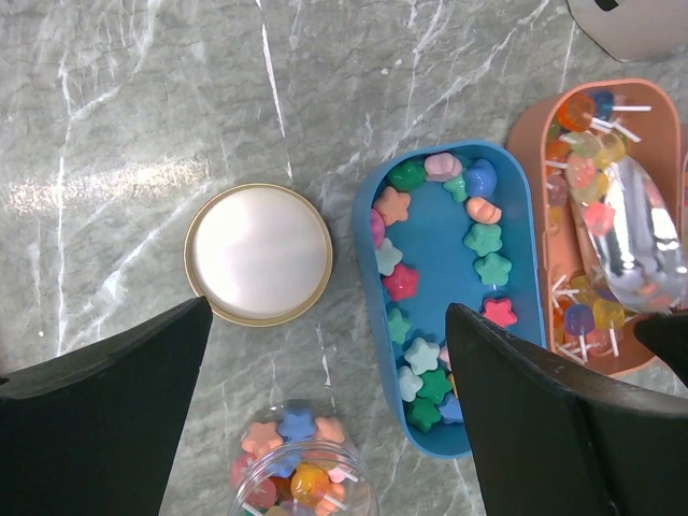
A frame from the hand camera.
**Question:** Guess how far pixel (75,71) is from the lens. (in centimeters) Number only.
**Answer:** 22.0

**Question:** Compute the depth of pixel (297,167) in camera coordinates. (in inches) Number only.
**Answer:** 10.0

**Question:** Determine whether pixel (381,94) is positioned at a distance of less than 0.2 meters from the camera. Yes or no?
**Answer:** no

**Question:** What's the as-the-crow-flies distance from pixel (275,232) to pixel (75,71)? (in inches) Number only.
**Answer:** 5.3

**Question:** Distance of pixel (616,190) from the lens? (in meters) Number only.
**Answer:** 0.266

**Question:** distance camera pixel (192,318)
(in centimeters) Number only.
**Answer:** 13.4

